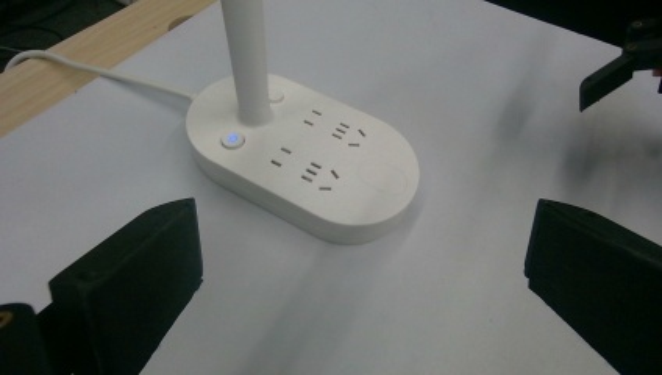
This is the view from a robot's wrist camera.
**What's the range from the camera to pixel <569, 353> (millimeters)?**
~214 mm

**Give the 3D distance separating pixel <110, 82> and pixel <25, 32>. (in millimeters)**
~1542 mm

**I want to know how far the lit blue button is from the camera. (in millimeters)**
~237 mm

